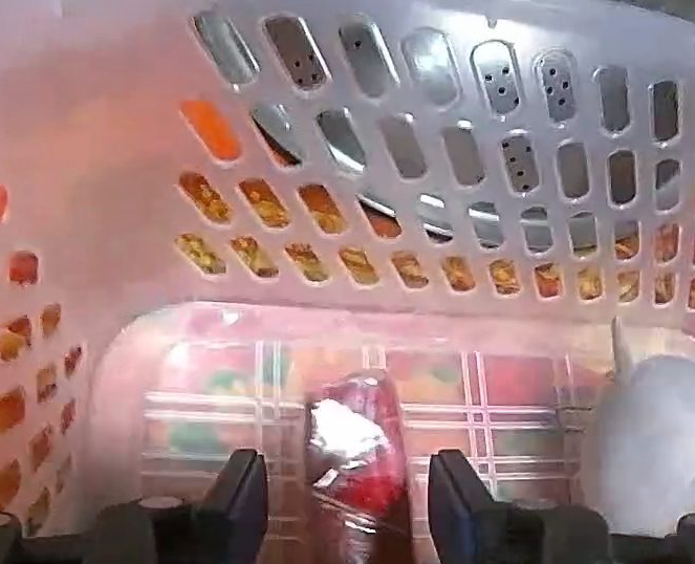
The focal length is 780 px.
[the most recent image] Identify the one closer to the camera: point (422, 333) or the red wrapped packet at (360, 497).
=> The red wrapped packet at (360, 497)
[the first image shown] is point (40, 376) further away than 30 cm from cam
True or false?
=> False
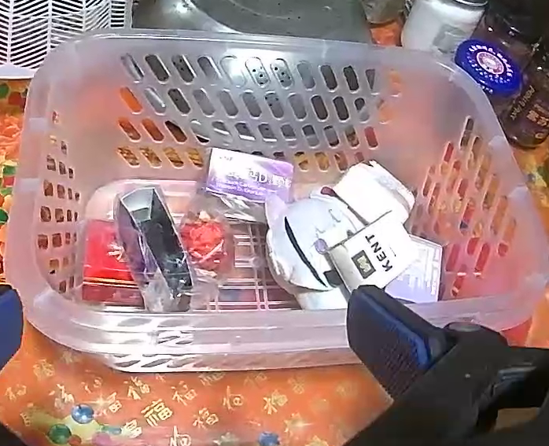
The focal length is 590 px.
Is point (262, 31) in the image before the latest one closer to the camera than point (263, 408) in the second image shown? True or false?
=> True
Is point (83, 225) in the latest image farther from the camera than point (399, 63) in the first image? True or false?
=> True
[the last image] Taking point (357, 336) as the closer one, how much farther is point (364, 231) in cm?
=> About 21.6 cm
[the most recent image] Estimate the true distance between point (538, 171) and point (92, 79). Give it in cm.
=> About 43.2 cm
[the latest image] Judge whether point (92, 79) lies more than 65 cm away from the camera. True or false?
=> False
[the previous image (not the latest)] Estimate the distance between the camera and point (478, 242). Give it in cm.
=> About 23.6 cm
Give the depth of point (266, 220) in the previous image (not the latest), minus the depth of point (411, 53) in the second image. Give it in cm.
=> -15.9 cm
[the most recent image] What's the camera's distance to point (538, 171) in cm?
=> About 54.5 cm
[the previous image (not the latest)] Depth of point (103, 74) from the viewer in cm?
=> About 15.7 cm
